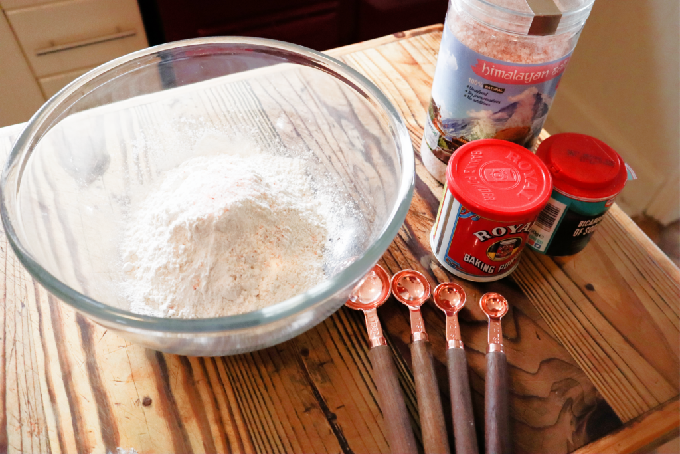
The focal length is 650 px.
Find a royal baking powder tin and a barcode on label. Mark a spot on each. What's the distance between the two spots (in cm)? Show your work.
Royal baking powder tin: pixel (488, 208), depth ≈ 39.3 cm
Barcode on label: pixel (546, 225), depth ≈ 44.4 cm
Offset in the image plane ≈ 5.2 cm
Depth offset = 44.4 - 39.3 = 5.1 cm
Straight-line distance = sqrt(offset in the image plane^2 + depth offset^2) = sqrt(5.2^2 + 5.1^2) = 7.3 cm
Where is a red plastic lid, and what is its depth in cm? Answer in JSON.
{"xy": [499, 179], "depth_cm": 41.0}
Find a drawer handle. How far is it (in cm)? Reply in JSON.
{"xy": [85, 42], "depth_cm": 89.6}
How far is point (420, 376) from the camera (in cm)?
38.9
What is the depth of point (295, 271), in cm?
41.0
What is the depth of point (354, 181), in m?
0.467
